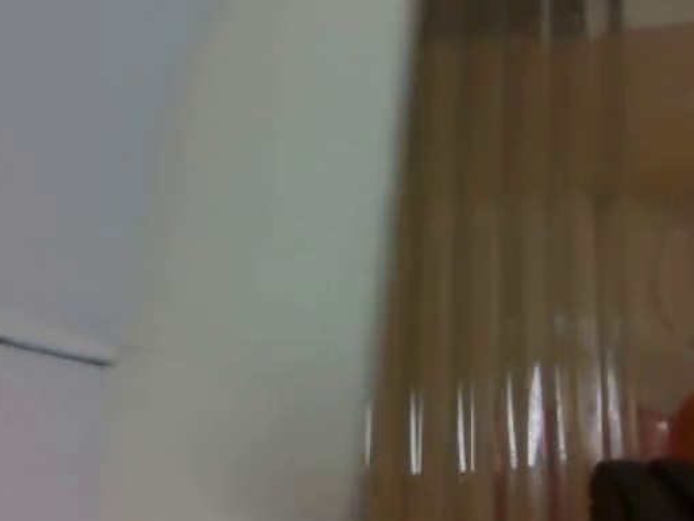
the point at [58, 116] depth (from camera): 0.351 meters
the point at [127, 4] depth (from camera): 0.369 meters
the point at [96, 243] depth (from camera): 0.394 meters
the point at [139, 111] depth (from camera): 0.390 meters
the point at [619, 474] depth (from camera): 0.114 meters
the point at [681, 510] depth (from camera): 0.101 meters
